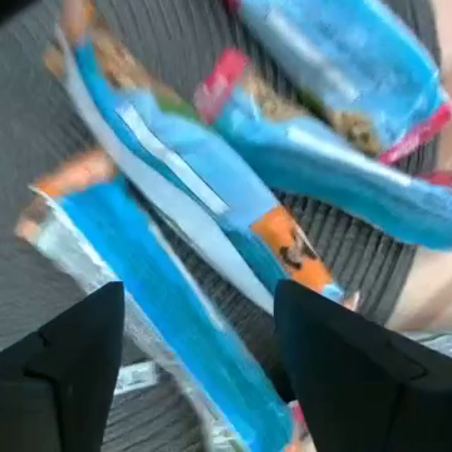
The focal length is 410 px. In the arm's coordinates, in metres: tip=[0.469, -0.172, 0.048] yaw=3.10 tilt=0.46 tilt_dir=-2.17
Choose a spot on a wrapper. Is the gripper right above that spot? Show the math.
Wrapper: at (432, 207)
Going straight down, the gripper lands at: (175, 290)
Offset right in the image ≈ 0.093 m
Offset up in the image ≈ 0.029 m
Image right, in the arm's axes = (cos(yaw), sin(yaw)) = (cos(3.10), sin(3.10)) = (-0.999, 0.042)
Image up, in the arm's axes = (-sin(yaw), cos(yaw)) = (-0.042, -0.999)
Move = offset right × image right + offset up × image up = 0.093 × (-0.999, 0.042) + 0.029 × (-0.042, -0.999) = (-0.094, -0.025) m
New position = tip + move = (0.469, -0.172) + (-0.094, -0.025) = (0.375, -0.197) m
Distance to move = √((-0.094)² + (-0.025)²) = 0.097 m
Lined up (within 0.02 m)? 0.097 ≥ 0.02, so no
